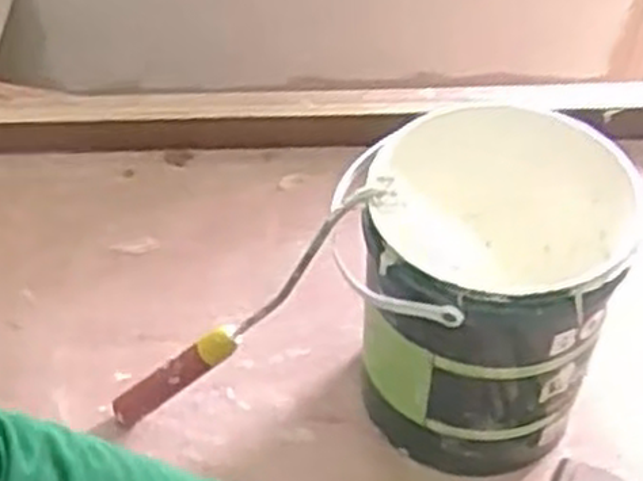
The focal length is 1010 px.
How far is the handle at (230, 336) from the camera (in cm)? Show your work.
Edges: (118, 425), (384, 192)
Actual span ≈ 24.9 cm
Apparent span = √((384 − 118)² + (425 − 192)²) = 354 px
Distance from the camera = focal length × actual span ÷ apparent span = 1010 × 24.9 ÷ 354 = 71.0 cm
